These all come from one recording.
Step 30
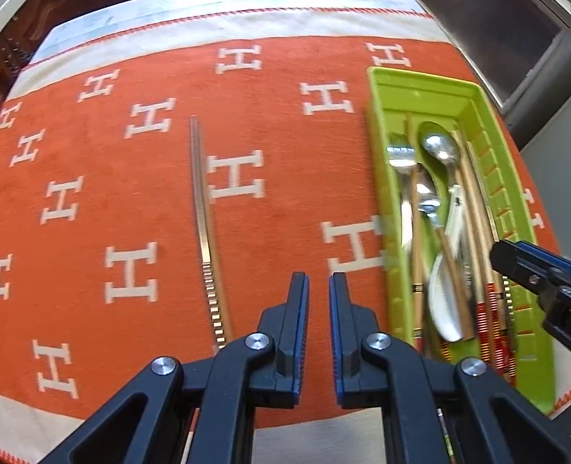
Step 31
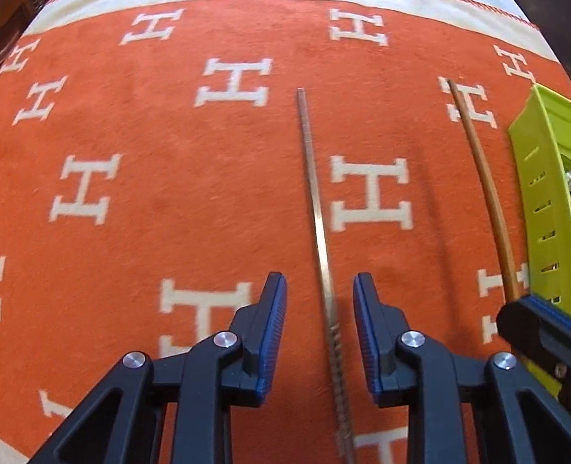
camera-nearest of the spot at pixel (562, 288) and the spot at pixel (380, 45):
The spot at pixel (562, 288)
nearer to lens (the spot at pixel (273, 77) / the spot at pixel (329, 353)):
The spot at pixel (329, 353)
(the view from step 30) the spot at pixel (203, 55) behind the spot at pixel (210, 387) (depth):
23.2 centimetres
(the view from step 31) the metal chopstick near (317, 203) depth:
16.2 centimetres
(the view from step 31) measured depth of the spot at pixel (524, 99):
20.0 centimetres
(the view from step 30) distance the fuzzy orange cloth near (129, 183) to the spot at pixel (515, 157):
38.9 centimetres
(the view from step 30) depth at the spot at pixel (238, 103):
27.5 centimetres
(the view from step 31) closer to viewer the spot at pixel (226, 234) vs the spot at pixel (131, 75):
The spot at pixel (226, 234)
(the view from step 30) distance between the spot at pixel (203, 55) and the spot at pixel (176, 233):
21.0 centimetres
